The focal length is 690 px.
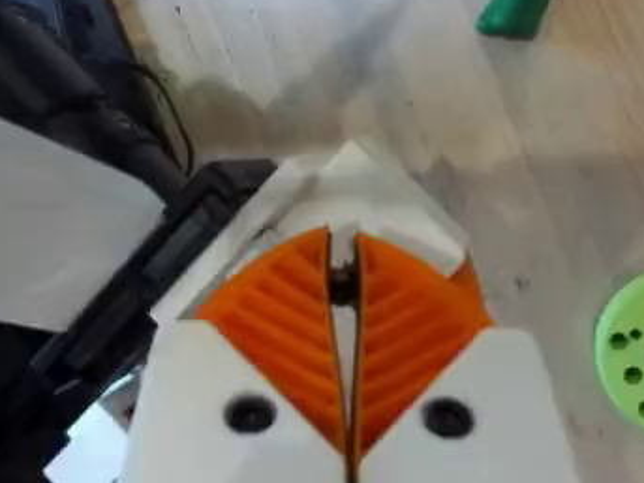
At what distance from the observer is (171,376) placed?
0.13 m

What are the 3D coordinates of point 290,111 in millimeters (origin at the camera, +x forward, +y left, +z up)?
(410, 19, 77)

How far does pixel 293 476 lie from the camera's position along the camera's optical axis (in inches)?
4.15

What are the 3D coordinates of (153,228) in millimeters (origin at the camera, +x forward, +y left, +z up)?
(227, 56, 4)

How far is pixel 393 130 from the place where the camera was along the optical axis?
39.3 cm

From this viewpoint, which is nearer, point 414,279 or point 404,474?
point 404,474

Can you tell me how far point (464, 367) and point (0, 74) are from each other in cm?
18.8

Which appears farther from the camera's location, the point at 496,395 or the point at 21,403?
the point at 21,403

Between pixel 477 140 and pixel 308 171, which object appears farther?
pixel 477 140

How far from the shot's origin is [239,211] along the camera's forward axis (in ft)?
0.71

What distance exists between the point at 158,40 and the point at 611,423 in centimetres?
35.0

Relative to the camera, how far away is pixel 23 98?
236mm

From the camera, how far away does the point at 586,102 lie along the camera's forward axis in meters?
0.36

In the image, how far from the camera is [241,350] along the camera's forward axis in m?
0.14

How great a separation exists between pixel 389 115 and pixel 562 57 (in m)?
0.10

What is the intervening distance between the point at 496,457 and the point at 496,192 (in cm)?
28.8

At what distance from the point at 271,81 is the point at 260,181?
200mm

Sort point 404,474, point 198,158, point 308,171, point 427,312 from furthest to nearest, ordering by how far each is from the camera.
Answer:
point 198,158 → point 308,171 → point 427,312 → point 404,474

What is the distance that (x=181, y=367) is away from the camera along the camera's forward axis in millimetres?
128

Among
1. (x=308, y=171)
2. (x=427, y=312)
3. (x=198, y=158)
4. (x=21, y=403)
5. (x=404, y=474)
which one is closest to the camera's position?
(x=404, y=474)

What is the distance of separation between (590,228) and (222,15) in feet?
0.81

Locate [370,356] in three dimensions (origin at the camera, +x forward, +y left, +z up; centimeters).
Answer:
(13.4, -1.0, -2.2)

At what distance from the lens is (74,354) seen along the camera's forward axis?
24.1cm
